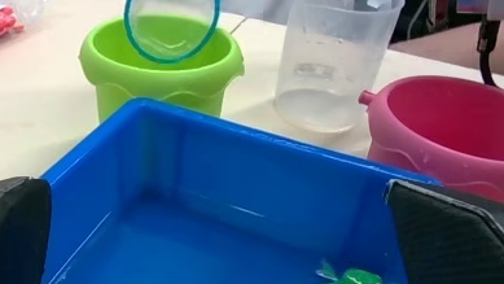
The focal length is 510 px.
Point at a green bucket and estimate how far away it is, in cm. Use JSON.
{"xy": [193, 83], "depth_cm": 30.5}
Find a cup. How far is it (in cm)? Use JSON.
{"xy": [340, 31], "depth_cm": 35.3}
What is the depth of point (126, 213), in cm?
31.9
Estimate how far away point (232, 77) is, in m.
0.32
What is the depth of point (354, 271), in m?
0.28
